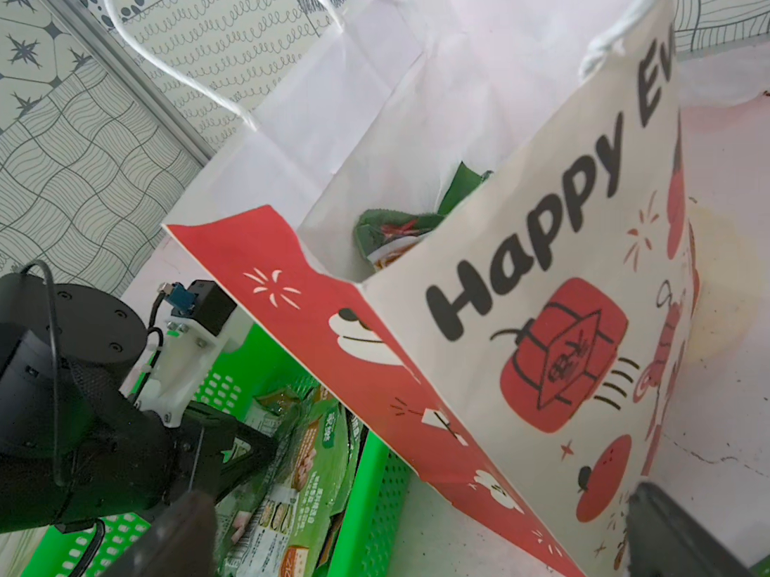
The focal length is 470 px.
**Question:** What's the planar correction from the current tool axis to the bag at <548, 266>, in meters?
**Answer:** 0.033 meters right, 0.029 meters up

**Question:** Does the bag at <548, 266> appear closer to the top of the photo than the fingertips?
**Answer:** yes

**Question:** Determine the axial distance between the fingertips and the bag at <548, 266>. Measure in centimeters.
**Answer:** 4.2 centimeters

